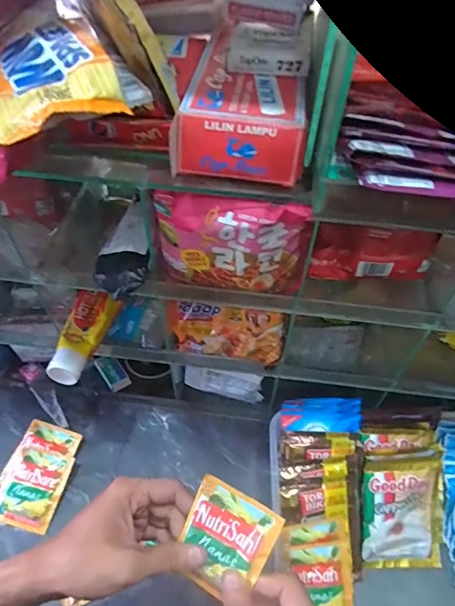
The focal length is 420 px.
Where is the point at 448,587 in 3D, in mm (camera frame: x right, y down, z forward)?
(247, 318, 471)

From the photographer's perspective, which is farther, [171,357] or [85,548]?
[171,357]

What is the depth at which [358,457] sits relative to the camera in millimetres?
473

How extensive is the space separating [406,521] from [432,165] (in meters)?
0.41

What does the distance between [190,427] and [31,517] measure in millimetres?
216

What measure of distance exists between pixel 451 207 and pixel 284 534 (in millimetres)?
370

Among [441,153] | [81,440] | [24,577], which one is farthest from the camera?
[81,440]

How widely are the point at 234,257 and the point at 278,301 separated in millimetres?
81

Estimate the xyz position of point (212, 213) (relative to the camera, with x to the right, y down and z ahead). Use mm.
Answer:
(-12, -70, 330)

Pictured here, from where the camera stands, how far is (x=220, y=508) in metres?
0.36

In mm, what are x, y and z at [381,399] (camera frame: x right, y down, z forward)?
(190, 119, 518)

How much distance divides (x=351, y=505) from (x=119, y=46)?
0.49 metres

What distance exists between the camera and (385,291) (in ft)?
1.64

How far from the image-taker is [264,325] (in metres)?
0.45

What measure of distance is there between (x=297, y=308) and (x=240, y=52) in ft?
0.72

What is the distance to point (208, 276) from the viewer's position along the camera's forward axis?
0.38 meters

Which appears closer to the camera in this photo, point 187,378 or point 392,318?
point 392,318

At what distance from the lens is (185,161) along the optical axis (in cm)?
30.2

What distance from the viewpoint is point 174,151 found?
0.29 m

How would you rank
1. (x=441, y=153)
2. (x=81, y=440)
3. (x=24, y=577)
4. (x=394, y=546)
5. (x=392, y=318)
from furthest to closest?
(x=81, y=440), (x=394, y=546), (x=392, y=318), (x=24, y=577), (x=441, y=153)

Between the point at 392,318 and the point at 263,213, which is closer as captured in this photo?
the point at 263,213

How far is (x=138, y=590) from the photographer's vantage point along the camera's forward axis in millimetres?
459

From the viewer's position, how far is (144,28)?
0.26 meters
